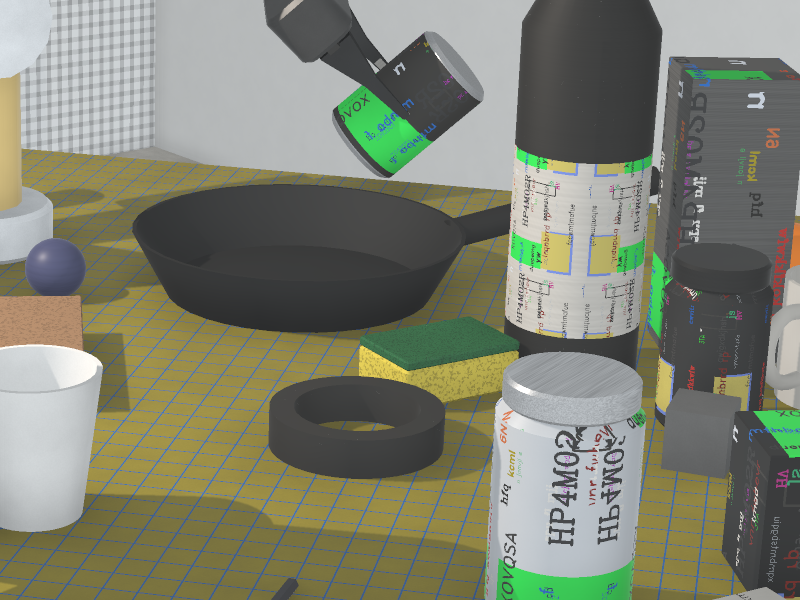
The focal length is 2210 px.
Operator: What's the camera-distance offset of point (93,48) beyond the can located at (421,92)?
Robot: 3.52 m
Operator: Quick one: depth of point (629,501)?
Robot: 1.08 m
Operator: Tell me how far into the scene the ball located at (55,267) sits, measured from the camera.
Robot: 1.54 m
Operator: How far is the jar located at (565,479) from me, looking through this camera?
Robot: 1.07 m
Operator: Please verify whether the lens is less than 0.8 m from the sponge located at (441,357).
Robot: No
